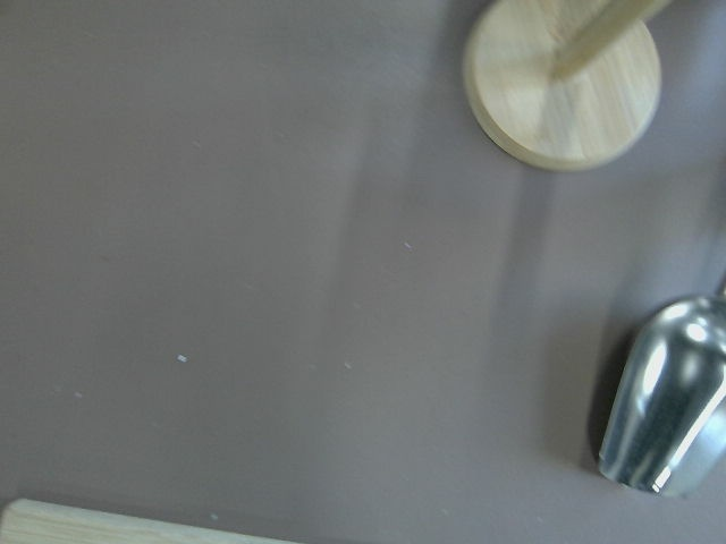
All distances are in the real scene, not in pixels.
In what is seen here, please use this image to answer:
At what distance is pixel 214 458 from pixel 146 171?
206mm

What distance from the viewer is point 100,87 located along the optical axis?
0.376 meters

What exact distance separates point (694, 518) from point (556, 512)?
0.338ft

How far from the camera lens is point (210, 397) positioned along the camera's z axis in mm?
362

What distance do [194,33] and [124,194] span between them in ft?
0.424

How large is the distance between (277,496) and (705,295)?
0.322 metres

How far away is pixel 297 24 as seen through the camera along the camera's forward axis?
39.0 centimetres

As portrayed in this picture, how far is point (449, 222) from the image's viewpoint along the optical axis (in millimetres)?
384

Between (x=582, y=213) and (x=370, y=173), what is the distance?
161mm

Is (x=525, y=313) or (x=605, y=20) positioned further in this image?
(x=525, y=313)

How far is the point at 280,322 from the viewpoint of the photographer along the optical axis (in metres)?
0.369

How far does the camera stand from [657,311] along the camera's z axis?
387mm

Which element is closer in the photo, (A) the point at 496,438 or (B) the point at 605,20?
(B) the point at 605,20

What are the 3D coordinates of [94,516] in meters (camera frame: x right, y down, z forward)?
(-0.174, 0.159, 0.337)

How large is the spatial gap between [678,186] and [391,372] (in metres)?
0.260

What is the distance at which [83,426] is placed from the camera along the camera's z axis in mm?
354

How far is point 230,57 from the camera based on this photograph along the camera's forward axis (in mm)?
385

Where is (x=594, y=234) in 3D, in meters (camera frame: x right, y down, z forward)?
(0.172, -0.027, 0.390)

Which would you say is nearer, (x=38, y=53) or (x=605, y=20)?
(x=605, y=20)

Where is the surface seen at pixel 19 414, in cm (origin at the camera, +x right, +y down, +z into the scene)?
(-23.2, 9.7, 35.2)

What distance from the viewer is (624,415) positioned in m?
0.360
